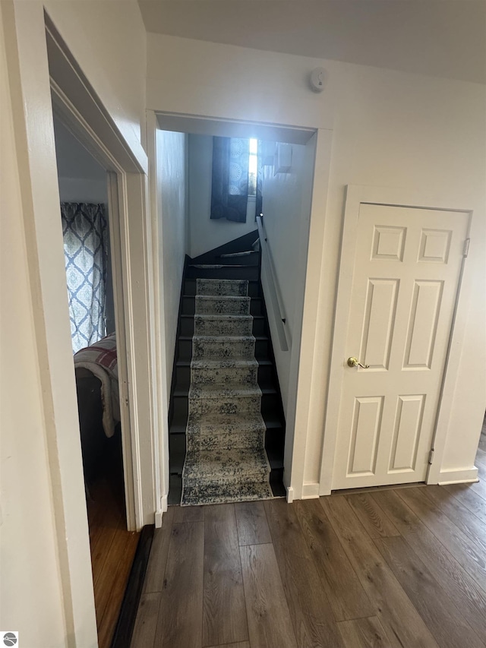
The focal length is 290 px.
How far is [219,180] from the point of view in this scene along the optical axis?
4.14m

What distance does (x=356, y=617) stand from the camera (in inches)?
51.2

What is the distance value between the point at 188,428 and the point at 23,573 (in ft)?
5.85

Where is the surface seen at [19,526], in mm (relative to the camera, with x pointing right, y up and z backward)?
(-366, -330, -469)

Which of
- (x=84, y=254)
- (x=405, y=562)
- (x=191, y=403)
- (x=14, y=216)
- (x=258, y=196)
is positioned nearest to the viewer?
(x=14, y=216)

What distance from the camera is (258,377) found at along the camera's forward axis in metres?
2.61

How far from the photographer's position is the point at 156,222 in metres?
1.51

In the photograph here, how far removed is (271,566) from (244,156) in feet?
15.1

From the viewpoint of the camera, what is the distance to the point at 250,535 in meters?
1.68

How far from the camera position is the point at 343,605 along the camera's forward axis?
1349 millimetres

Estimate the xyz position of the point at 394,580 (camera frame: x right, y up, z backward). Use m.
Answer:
(0.78, -1.31, -1.47)

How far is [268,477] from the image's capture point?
2068 mm

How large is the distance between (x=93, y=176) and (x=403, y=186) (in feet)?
9.53

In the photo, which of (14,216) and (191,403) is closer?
(14,216)

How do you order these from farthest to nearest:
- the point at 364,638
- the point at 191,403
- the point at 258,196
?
1. the point at 258,196
2. the point at 191,403
3. the point at 364,638

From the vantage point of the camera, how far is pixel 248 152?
4.22 meters

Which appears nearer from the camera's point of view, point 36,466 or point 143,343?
point 36,466

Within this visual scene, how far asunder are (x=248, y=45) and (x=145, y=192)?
90 cm

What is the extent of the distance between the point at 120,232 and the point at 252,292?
218 cm

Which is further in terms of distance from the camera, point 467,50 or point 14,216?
point 467,50

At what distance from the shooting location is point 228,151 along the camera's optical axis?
4.11 meters

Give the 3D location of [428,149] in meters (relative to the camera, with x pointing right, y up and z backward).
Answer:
(1.09, 1.02, -1.68)

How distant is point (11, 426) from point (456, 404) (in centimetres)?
252
